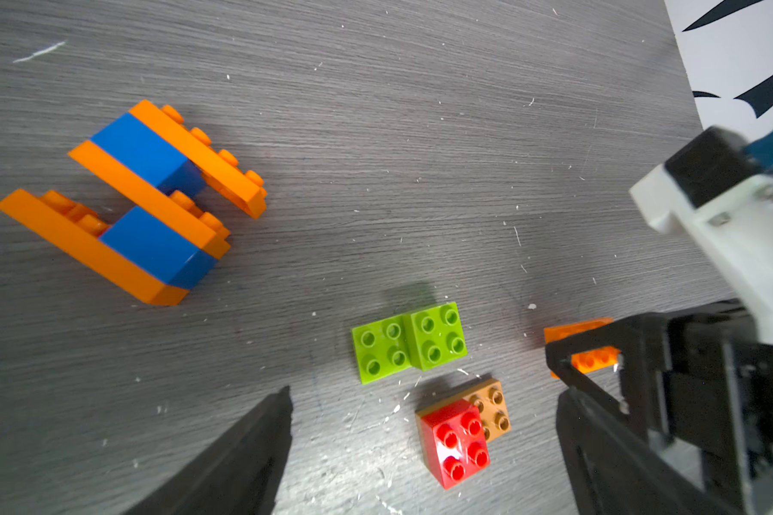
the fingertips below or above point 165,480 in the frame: above
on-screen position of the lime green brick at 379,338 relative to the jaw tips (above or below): above
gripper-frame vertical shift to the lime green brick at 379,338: 3.8 cm down
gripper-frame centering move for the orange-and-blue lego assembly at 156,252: 11.7 cm to the left; 2.8 cm up
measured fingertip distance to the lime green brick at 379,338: 8.5 cm
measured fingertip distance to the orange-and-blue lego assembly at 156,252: 13.1 cm
